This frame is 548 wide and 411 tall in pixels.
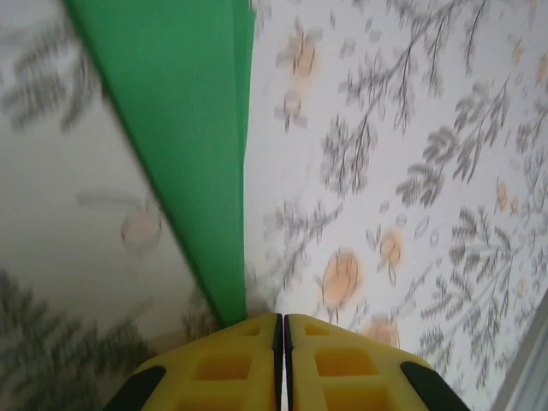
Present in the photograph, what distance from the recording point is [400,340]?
133 mm

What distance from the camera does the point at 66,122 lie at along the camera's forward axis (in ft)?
0.208

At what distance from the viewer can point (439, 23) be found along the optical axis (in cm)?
13.4

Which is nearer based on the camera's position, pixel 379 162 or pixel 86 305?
pixel 86 305

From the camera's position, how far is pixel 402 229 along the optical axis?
0.423ft

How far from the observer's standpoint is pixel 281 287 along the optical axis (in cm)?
9.6

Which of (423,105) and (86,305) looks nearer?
(86,305)

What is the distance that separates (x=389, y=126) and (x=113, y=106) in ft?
0.297

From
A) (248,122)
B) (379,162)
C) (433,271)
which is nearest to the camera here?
(248,122)

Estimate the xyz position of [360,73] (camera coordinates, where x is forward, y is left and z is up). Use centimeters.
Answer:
(10.9, -2.8, 4.4)

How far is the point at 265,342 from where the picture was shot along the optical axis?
0.072 m

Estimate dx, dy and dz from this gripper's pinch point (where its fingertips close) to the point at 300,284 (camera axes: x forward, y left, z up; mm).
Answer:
(7, -5, 11)

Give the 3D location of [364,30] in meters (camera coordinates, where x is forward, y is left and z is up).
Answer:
(0.109, -0.029, 0.058)

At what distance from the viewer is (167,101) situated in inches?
2.84

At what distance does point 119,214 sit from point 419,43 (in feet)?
0.403

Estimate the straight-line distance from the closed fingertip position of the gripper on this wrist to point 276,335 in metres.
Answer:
0.018

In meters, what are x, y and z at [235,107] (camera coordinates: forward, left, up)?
(0.080, 0.010, 0.024)

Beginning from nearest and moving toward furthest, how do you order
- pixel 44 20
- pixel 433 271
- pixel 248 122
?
pixel 44 20 → pixel 248 122 → pixel 433 271

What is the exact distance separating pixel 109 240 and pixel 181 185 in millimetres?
19

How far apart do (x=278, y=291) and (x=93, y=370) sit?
48 mm

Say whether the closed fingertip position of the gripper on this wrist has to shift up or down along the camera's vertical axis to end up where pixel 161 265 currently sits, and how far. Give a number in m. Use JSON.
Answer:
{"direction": "up", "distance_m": 0.021}

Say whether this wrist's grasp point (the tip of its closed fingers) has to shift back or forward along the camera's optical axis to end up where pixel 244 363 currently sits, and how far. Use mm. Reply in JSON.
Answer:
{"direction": "back", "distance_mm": 23}

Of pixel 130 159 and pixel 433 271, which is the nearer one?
pixel 130 159

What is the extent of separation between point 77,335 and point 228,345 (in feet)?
0.100

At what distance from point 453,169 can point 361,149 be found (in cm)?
6.2

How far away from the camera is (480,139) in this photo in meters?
0.161

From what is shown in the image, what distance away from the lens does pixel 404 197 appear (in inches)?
5.05
